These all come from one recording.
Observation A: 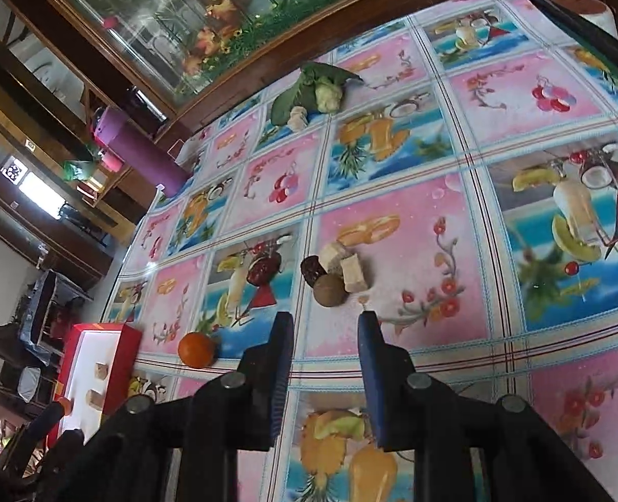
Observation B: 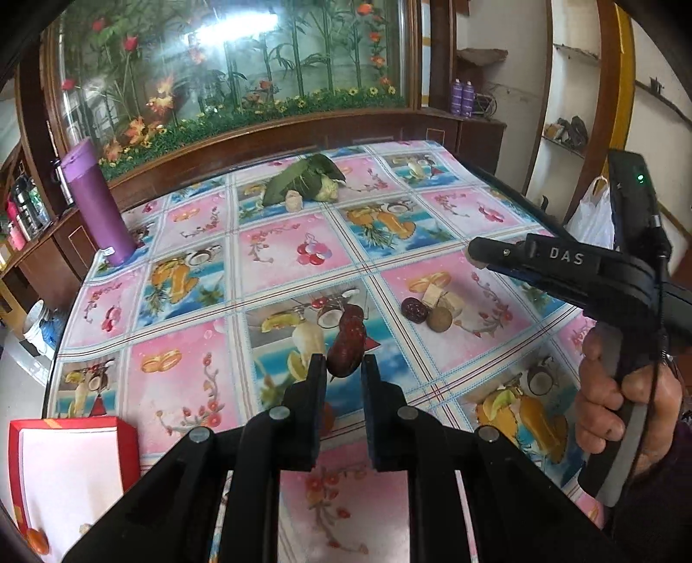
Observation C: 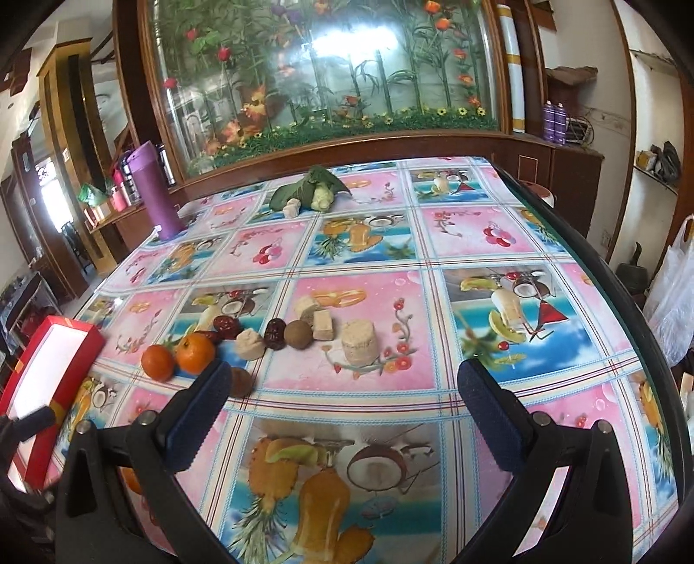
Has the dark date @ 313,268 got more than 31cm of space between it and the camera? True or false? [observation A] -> False.
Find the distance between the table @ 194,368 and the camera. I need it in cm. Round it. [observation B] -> Approximately 21cm.
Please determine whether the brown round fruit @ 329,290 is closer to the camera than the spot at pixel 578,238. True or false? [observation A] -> False.
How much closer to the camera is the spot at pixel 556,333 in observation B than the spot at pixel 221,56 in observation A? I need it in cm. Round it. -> 94cm.
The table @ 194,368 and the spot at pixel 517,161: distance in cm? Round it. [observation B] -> Approximately 178cm.
